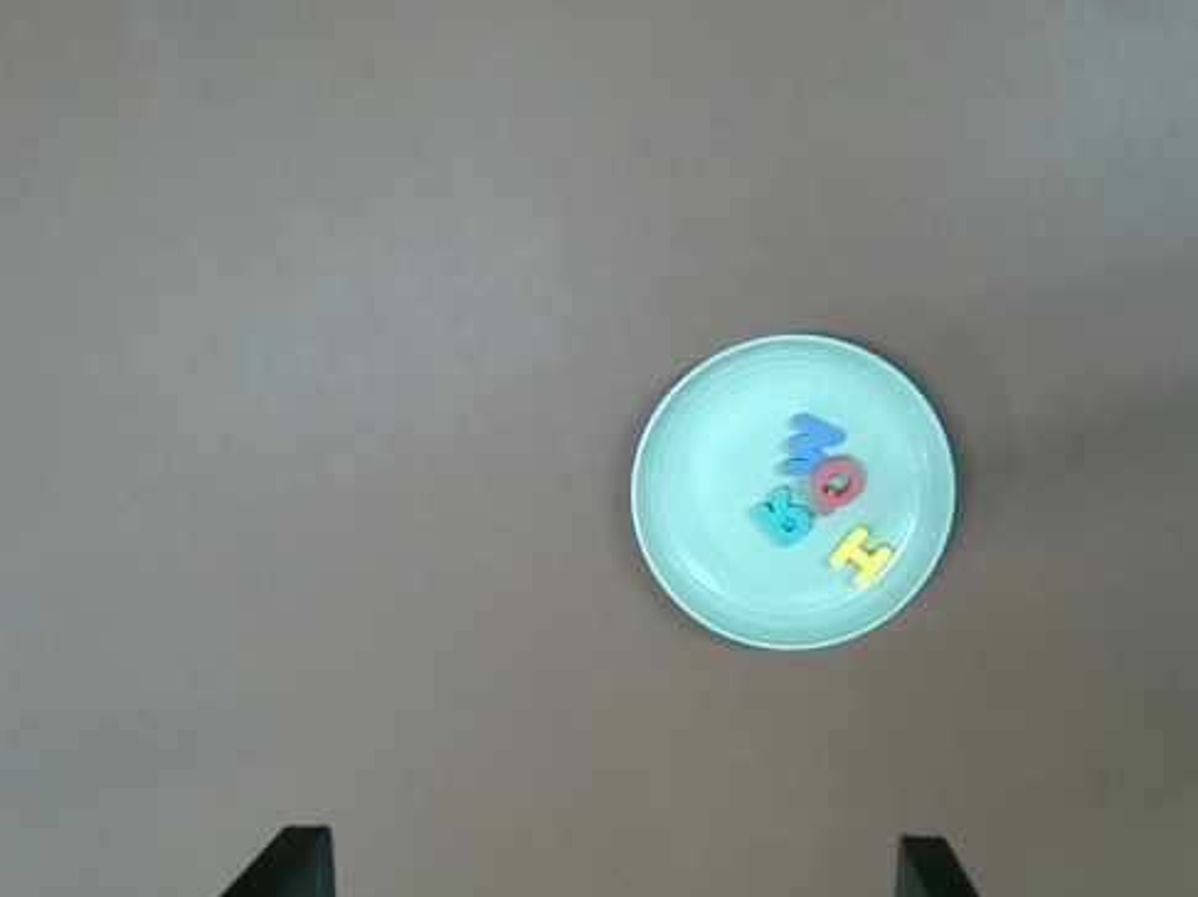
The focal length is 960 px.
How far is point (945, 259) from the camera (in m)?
0.58
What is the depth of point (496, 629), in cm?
65.0
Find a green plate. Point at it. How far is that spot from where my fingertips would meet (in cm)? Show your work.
Where the fingertips would meet: pixel (618, 884), depth ≈ 16.4 cm
Green plate: pixel (706, 538), depth ≈ 62.3 cm
Ahead = object depth − fingertip depth = 62.3 − 16.4 = 45.9 cm
Right of the fingertips ≈ 2.9 cm
Down from the fingertips ≈ -5.2 cm
Distance = √(ahead² + right² + down²) = √(45.9² + 2.9² + (-5.2)²) = 46.3 cm
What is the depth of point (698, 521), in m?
0.62
